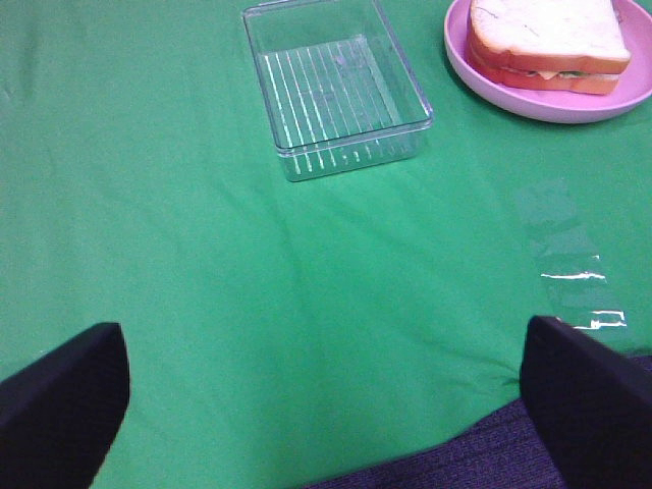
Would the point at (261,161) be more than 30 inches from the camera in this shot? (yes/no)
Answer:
no
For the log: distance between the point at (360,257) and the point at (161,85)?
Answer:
10.9 inches
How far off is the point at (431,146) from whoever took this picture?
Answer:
18.1 inches
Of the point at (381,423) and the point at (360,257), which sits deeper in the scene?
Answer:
the point at (360,257)
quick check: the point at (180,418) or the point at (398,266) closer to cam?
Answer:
the point at (180,418)
